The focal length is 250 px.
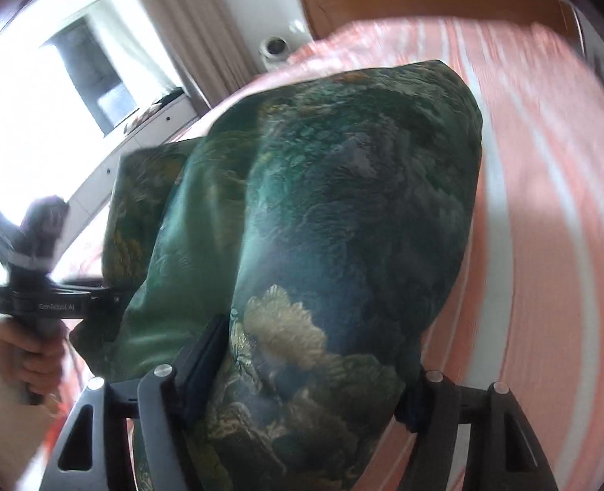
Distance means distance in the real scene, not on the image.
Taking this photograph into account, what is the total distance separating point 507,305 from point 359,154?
0.18m

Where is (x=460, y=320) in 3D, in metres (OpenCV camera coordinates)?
(0.121, 0.055, 0.155)

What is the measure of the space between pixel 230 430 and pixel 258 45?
253.7 centimetres

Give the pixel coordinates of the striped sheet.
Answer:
(539, 223)

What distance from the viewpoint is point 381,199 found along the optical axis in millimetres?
75

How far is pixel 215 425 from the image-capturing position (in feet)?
0.20

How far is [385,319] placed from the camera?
0.219 ft

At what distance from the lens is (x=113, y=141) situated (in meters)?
1.72

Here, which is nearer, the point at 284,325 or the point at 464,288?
the point at 284,325

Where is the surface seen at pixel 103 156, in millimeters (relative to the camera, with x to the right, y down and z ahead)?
(-1588, -746, 1439)

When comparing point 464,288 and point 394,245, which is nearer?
point 394,245

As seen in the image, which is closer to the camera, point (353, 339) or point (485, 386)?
point (353, 339)

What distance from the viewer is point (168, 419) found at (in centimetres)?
4.8

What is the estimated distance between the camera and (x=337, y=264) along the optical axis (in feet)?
0.23

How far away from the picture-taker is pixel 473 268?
0.577 ft

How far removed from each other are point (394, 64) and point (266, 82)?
22.54 inches

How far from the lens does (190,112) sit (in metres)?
1.84

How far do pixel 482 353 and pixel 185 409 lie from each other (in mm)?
184
